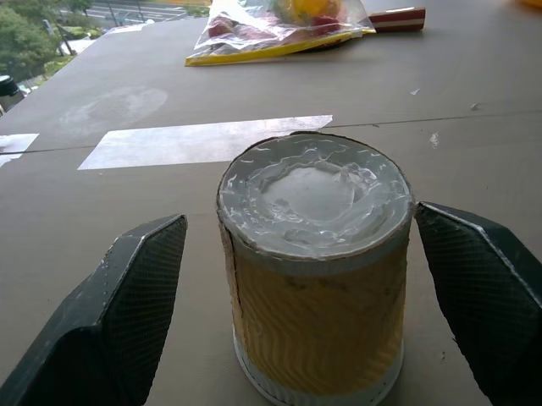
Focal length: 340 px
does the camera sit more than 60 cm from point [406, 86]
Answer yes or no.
No
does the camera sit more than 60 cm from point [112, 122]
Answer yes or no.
No
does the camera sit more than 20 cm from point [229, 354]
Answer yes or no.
No
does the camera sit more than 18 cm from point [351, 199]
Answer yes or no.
No
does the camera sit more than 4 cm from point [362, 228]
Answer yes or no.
Yes
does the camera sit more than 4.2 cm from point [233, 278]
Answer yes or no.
Yes
